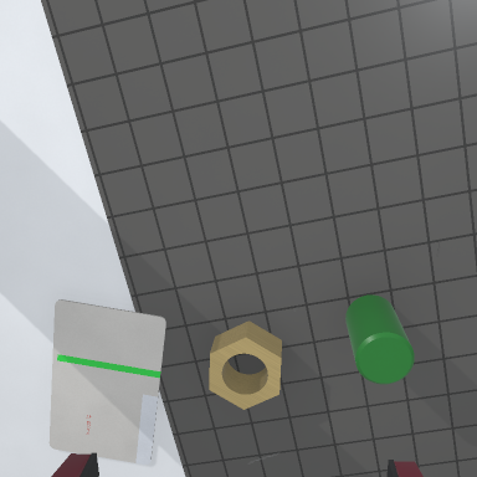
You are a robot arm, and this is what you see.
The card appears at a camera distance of 249 mm.
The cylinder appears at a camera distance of 191 mm.
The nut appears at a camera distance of 236 mm.
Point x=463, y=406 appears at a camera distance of 242 mm.
